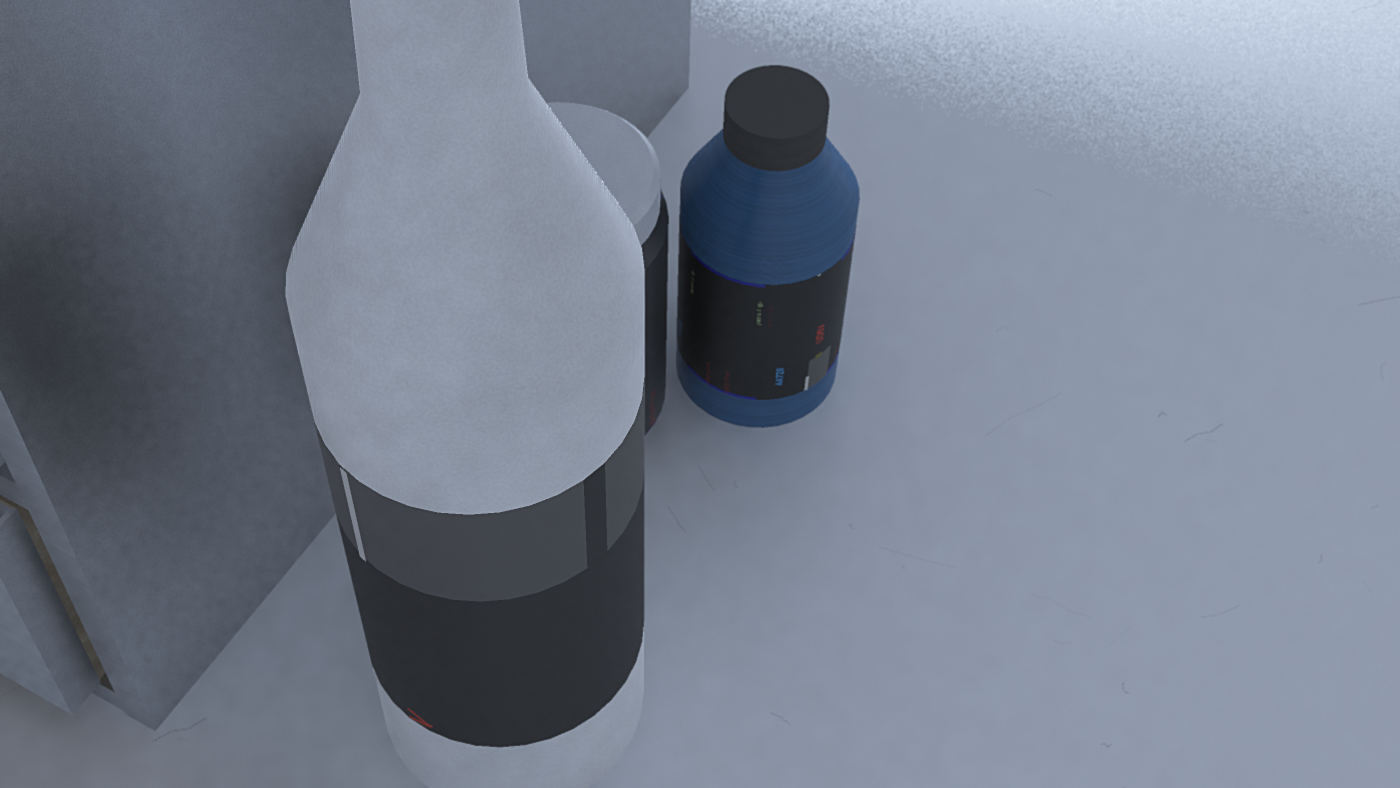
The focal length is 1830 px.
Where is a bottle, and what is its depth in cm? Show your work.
Pixel: (765, 254)
Endpoints: (679, 243), (852, 249)
Span in the image = sqrt((852 - 679)^2 + (249 - 243)^2) = 173 px
Actual span: about 5.2 cm
Depth = focal length * actual span / span in the image = 1830 * 5.2 / 173 = 55.0 cm
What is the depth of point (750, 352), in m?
0.568
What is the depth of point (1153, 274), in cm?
64.4
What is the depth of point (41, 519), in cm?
44.6
